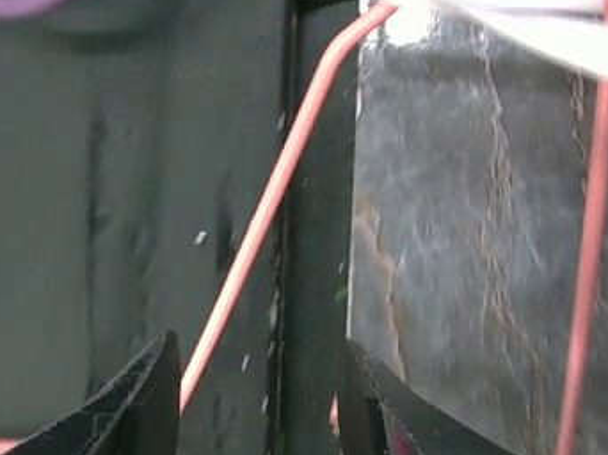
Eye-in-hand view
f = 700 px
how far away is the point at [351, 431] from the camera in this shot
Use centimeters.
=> The depth is 12.6 cm.
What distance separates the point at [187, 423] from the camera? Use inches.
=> I'd say 8.8 in.
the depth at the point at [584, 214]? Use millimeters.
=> Around 212 mm.
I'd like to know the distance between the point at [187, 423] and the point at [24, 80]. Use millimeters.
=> roughly 122 mm
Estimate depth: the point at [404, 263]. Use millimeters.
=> Somewhere near 217 mm.
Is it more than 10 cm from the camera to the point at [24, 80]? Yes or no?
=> Yes
